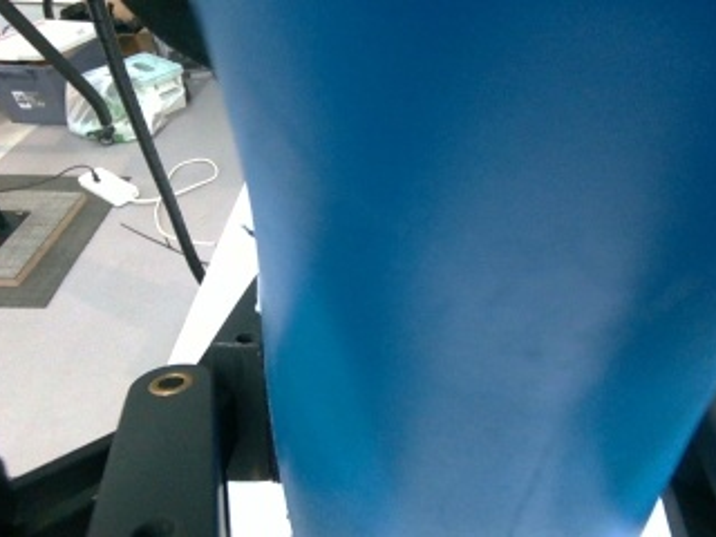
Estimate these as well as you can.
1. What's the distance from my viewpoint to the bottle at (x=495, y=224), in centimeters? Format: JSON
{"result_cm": 4.4}
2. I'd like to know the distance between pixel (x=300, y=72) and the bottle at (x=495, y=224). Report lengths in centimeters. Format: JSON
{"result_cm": 2.2}
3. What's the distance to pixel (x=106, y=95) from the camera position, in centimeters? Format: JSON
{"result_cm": 193.6}
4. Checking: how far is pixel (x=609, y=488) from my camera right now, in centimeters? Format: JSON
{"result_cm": 6.4}
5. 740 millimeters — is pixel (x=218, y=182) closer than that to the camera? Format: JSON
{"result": false}
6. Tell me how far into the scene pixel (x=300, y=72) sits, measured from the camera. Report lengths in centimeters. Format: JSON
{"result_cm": 4.2}
